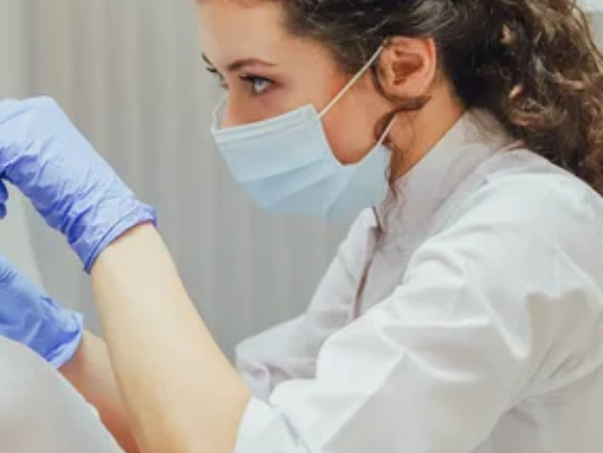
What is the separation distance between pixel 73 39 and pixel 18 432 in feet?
5.08

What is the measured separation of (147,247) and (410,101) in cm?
28

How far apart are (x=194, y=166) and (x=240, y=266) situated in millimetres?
183

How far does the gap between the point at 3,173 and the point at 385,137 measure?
0.34 metres

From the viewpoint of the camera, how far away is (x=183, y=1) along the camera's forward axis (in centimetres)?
256

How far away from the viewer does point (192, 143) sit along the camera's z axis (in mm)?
2596

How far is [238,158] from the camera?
1.43 m

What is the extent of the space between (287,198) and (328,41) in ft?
0.59

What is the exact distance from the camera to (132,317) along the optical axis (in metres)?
1.24

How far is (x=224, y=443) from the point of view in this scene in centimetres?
121

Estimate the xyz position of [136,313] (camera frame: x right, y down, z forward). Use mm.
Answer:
(-130, 69, 1245)

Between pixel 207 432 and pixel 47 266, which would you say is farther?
pixel 47 266

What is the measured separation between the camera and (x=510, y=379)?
1255mm

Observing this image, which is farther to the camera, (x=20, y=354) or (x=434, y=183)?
(x=434, y=183)

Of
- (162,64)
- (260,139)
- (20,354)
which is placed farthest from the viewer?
(162,64)

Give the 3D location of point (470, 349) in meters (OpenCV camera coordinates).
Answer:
(0.13, 0.10, 1.23)

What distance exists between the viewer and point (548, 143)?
4.74 ft

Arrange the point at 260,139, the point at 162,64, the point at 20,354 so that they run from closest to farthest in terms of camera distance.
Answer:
the point at 20,354 → the point at 260,139 → the point at 162,64

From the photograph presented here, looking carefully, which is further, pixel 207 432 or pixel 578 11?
pixel 578 11

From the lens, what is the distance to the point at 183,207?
2.62 m

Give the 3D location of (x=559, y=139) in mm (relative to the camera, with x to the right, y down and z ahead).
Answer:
(233, -79, 1441)

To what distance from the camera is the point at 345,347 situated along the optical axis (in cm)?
125

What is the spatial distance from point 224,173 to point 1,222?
2.28 ft
